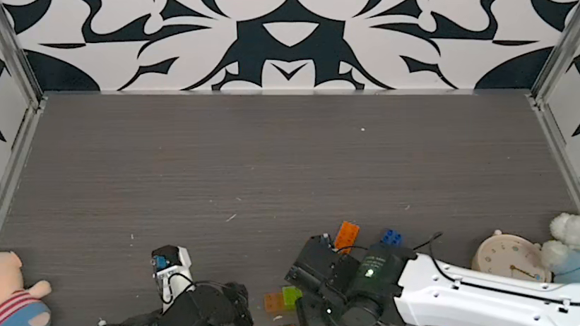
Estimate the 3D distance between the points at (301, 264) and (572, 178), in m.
0.796
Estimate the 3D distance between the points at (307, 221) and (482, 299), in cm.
52.0
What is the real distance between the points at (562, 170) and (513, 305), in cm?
77.0
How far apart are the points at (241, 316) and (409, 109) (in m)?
0.707
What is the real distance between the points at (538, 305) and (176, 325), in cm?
36.3
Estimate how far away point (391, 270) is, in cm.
58.7
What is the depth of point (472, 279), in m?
0.532
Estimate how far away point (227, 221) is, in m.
1.017
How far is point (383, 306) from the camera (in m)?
0.579
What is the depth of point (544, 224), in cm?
97.6
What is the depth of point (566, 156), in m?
1.190
